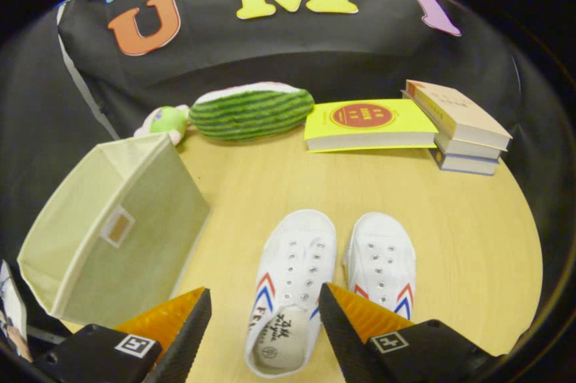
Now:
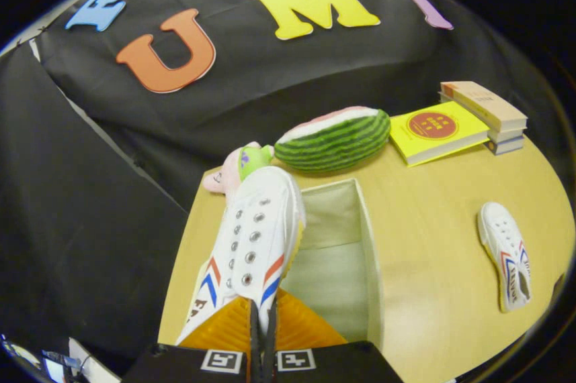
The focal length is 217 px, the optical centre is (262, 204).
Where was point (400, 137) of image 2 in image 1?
[314, 120]
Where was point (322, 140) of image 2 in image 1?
[216, 107]
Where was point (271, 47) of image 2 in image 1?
[231, 24]
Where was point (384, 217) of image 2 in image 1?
[240, 191]
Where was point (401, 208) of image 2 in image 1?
[265, 188]
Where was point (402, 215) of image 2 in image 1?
[260, 194]
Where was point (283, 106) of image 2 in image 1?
[226, 78]
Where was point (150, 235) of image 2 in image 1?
hidden
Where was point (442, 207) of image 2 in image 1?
[318, 200]
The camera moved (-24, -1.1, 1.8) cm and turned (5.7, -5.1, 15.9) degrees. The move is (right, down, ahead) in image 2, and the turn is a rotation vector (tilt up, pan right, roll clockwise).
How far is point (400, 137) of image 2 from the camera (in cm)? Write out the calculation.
In image 1: (314, 120)
Lens distortion: too large to triangulate
Estimated depth ≈ 43.9 cm
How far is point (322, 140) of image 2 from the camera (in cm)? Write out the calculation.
In image 1: (216, 107)
Lens distortion: too large to triangulate
Estimated depth ≈ 41.4 cm
